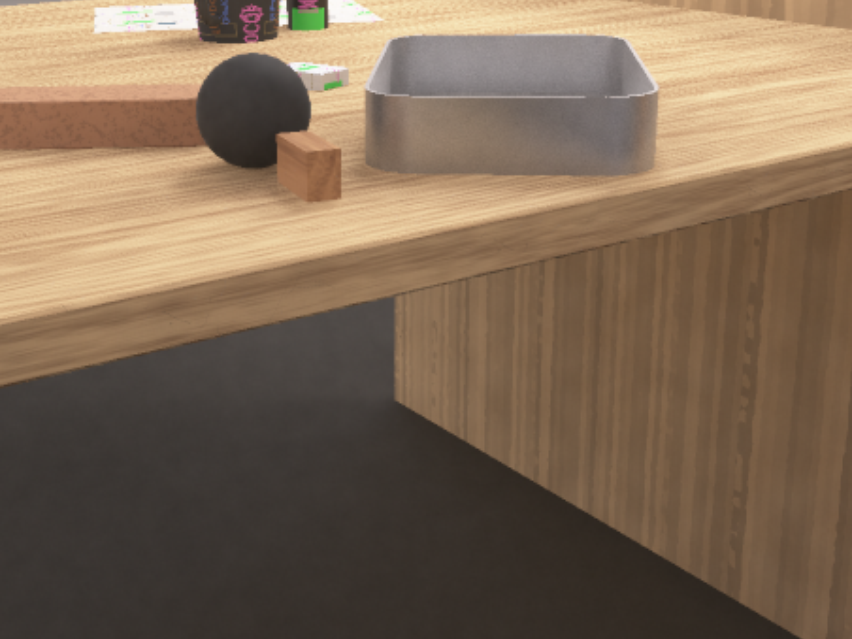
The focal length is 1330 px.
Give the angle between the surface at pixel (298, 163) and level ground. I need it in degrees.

90

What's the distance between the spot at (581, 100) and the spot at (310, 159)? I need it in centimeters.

15.7

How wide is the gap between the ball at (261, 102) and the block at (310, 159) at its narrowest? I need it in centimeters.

0.5

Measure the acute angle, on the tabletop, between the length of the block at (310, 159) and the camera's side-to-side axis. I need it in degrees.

65

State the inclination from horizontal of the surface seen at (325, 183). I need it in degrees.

90

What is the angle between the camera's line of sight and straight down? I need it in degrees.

69

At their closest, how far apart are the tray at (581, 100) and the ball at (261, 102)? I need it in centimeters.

3.2

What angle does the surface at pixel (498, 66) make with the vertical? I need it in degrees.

0

